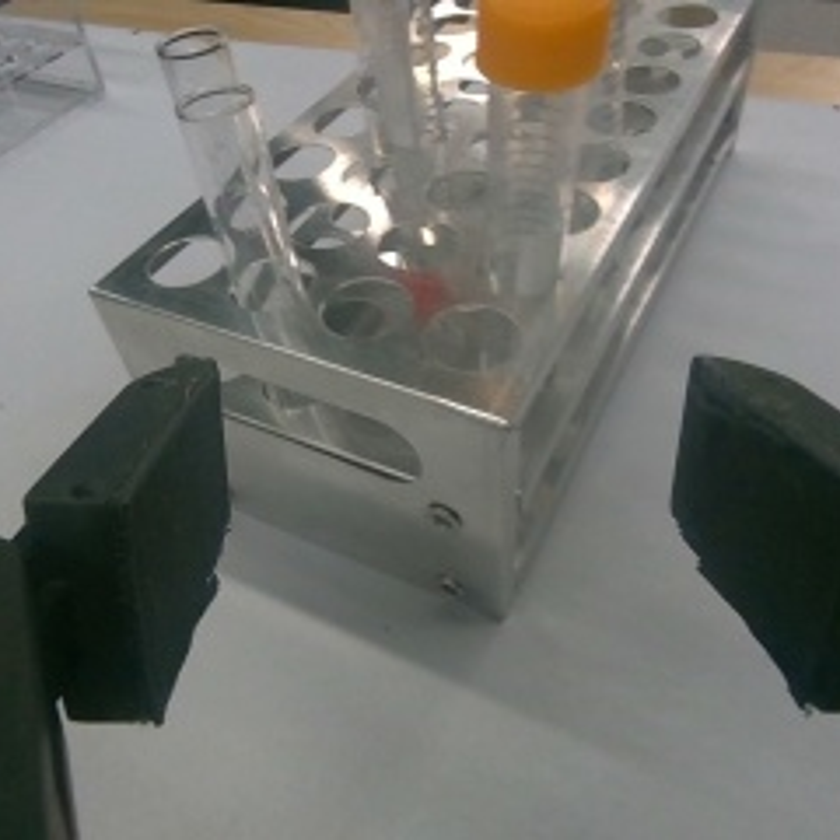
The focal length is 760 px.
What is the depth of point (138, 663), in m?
0.073
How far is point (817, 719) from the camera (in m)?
0.165
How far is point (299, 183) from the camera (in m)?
0.191
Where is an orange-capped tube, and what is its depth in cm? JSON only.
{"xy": [540, 36], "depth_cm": 11.3}
